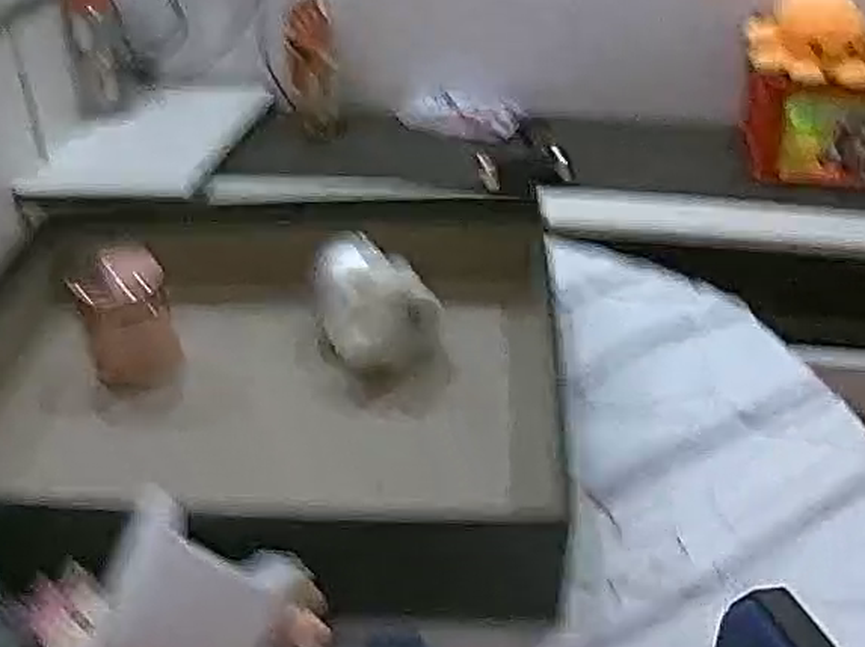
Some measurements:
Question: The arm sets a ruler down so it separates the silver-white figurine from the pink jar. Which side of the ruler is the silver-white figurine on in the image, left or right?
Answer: Right

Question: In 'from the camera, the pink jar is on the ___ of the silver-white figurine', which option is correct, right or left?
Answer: Left

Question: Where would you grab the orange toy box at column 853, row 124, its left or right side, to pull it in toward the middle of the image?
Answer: Left

